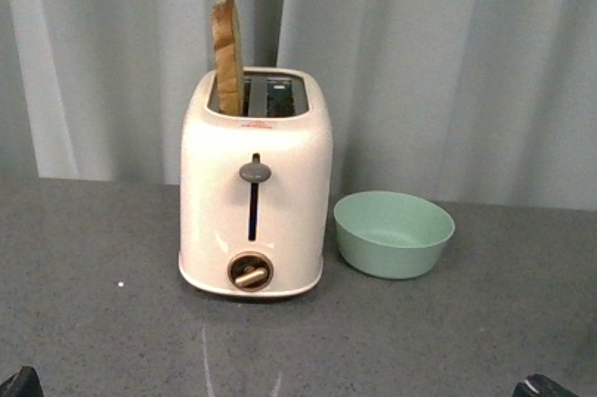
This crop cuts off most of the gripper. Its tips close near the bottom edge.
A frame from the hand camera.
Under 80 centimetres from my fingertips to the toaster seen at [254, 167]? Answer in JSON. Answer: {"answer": true}
